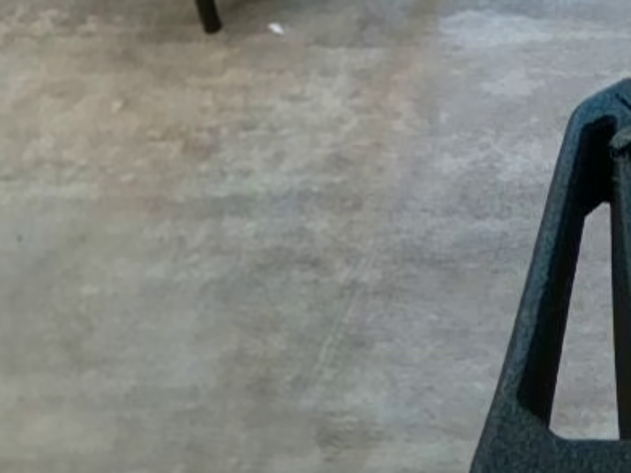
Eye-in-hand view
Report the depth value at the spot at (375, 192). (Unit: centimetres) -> 141.9 centimetres
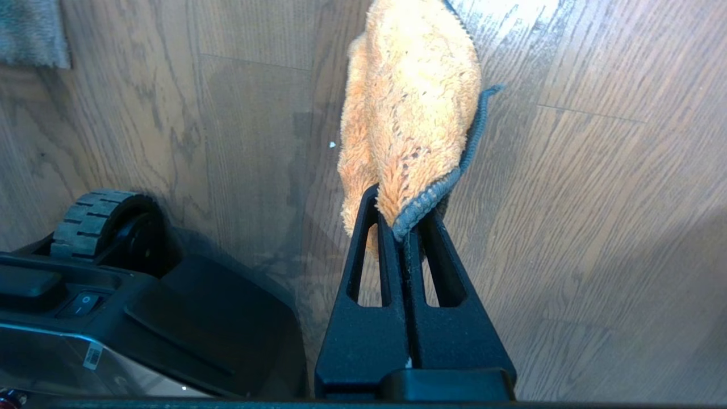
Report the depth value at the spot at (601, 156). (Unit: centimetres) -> 43.3 centimetres
